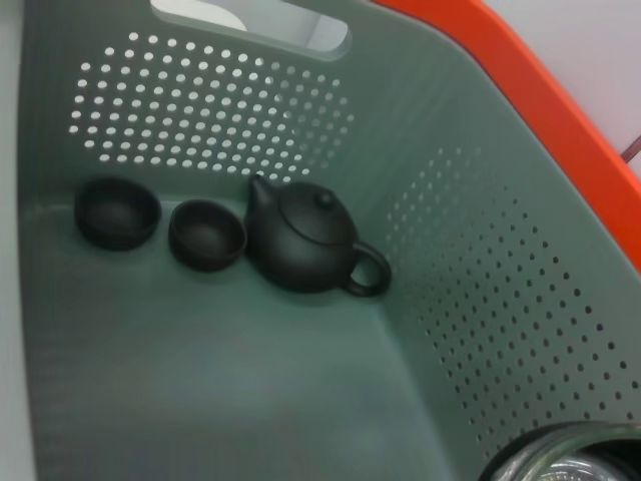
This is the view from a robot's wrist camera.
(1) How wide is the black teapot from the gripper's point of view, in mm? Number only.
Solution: 81
